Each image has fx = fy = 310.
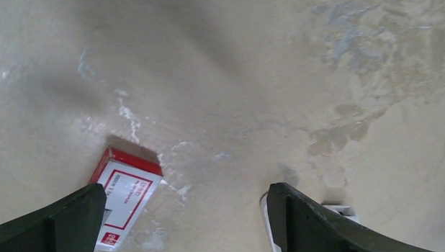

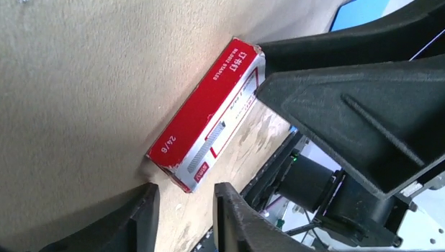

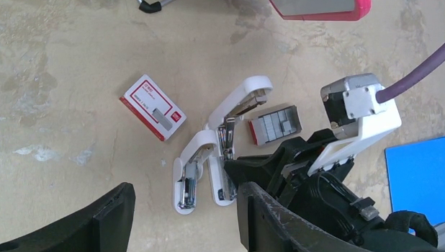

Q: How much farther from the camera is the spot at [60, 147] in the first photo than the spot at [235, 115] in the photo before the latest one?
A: 2.8 cm
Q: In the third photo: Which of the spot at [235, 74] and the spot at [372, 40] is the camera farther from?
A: The spot at [372, 40]
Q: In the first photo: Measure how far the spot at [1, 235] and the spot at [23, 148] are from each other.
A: 11.3 cm
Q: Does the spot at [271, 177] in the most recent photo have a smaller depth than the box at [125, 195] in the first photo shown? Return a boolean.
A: False
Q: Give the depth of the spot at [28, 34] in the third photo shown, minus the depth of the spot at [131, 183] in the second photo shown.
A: 16.9 cm
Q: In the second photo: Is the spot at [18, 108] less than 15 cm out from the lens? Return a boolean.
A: True
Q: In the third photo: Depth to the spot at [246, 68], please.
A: 42.5 cm
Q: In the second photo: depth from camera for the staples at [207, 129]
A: 13.4 cm
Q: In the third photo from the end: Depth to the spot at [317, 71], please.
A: 22.1 cm
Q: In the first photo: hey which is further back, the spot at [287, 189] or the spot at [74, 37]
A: The spot at [74, 37]
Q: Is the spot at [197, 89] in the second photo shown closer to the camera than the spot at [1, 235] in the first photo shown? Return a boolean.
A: False
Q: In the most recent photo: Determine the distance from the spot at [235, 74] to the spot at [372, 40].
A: 30.4 cm
